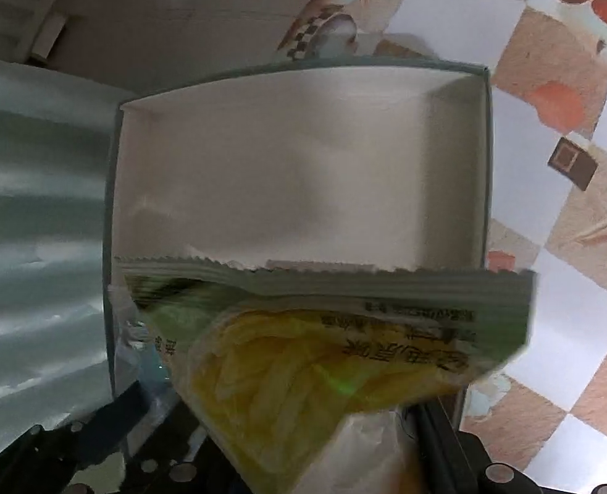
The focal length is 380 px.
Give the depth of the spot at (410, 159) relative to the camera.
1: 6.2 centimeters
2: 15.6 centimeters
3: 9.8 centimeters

2: 15.6 centimeters

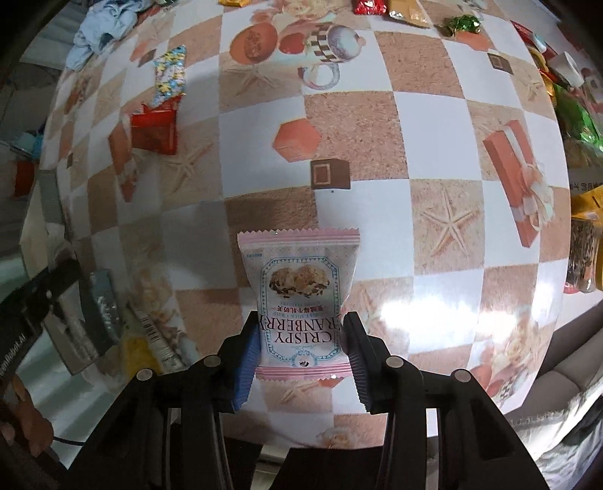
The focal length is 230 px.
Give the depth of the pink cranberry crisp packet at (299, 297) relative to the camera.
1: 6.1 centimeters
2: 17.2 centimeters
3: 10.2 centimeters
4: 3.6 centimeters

3: 10.2 centimeters

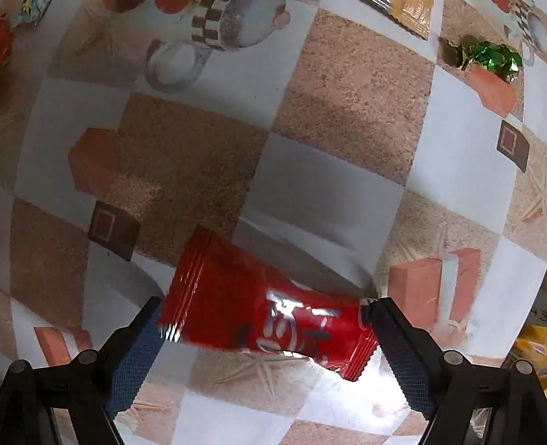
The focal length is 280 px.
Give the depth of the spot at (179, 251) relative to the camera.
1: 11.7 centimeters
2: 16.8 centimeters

1: 11.7 centimeters

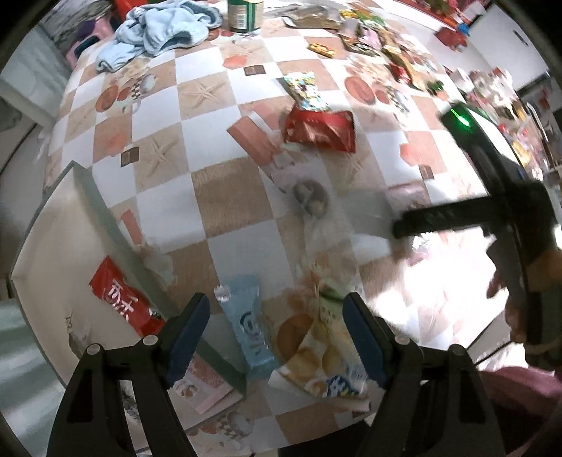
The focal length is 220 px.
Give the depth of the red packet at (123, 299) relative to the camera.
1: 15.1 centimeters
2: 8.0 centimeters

1: 15.1 centimeters

